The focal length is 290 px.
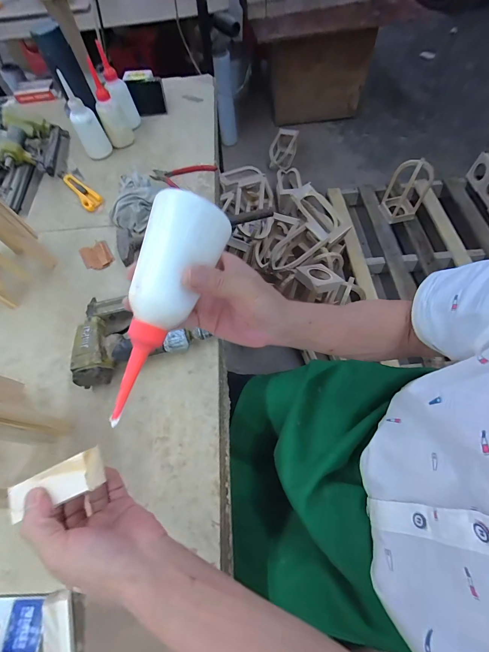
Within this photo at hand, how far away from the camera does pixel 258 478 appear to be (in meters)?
0.52

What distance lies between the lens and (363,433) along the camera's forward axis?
0.41 meters

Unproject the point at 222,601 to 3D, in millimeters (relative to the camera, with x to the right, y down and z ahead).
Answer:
(-17, 208, 216)

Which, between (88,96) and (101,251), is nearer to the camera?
(101,251)

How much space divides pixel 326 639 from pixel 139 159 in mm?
901

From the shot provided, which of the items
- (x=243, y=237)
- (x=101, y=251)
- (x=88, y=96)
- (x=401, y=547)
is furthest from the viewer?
(x=243, y=237)

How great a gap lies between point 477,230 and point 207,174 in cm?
128.3

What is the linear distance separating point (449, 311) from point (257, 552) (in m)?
0.42

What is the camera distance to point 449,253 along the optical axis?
124.1 centimetres

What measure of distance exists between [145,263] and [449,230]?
4.984 ft

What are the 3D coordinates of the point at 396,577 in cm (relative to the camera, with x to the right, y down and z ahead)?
(13.6, 22.6, 25.8)

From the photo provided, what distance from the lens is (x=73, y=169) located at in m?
0.71

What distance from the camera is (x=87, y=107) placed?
65.1cm

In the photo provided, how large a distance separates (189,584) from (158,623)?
2.8cm

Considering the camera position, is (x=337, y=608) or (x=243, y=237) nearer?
(x=337, y=608)

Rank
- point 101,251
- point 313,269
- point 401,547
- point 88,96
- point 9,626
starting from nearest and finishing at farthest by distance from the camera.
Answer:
1. point 401,547
2. point 9,626
3. point 101,251
4. point 88,96
5. point 313,269

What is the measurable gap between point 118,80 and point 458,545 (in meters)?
1.01

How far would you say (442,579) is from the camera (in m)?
0.22

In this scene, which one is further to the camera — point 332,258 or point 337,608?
point 332,258

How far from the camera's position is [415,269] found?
1.27 m

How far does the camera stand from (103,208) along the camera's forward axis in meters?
0.64

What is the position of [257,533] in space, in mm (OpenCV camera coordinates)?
(21, 326, 449)

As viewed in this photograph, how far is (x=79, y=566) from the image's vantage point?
8.16 inches
